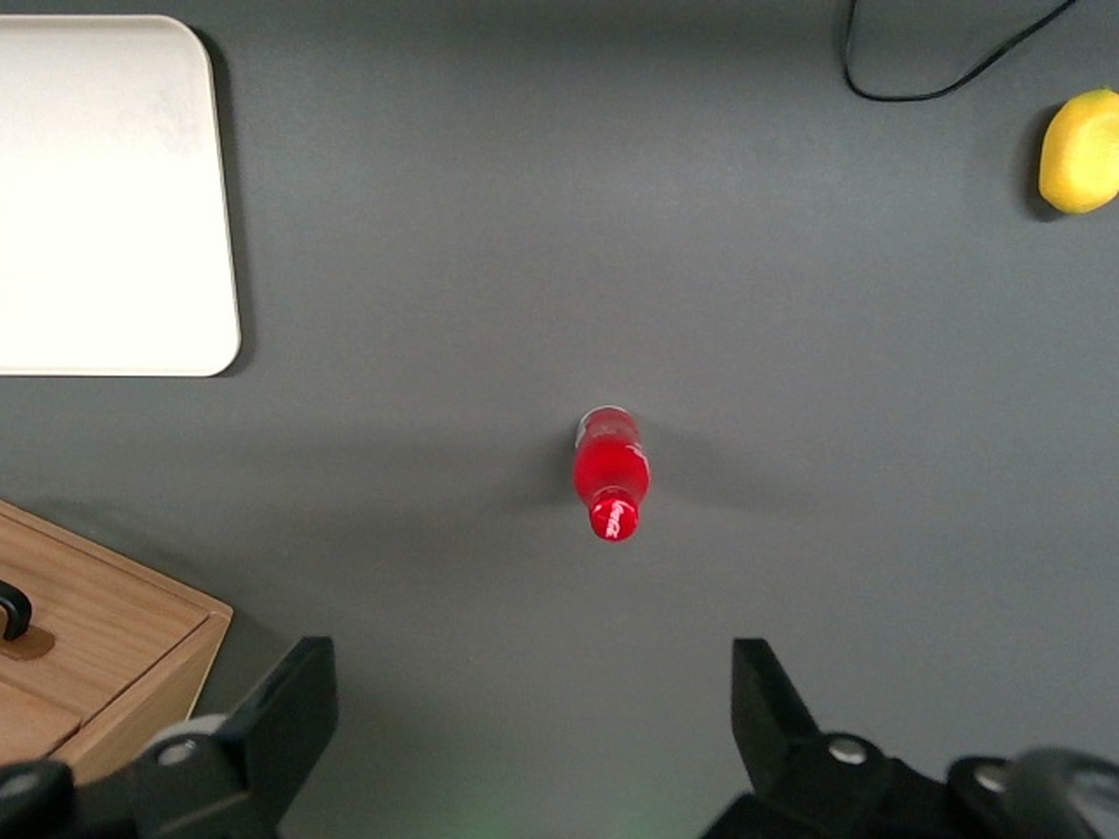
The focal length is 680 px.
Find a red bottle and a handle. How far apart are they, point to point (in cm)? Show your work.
Red bottle: pixel (612, 467), depth ~ 43.2 cm
Handle: pixel (13, 602), depth ~ 47.0 cm
Gap in the image plane ~ 43.1 cm
Depth gap = 47.0 - 43.2 = 3.8 cm
Distance = sqrt(gap in the image plane**2 + depth gap**2) = sqrt(43.1**2 + 3.8**2) = 43.3 cm
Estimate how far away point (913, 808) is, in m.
0.091
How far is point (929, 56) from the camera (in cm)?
49.7
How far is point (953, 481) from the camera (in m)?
0.571
